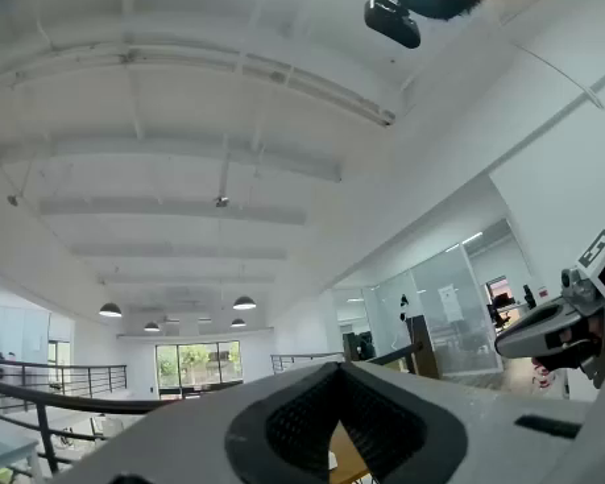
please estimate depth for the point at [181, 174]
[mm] Roughly 3056 mm from the viewpoint.
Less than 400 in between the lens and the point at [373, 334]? Yep
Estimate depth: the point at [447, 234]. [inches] The depth is 109.0 in.
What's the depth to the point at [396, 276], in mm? Somewhere near 4474 mm.
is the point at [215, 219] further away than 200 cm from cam Yep
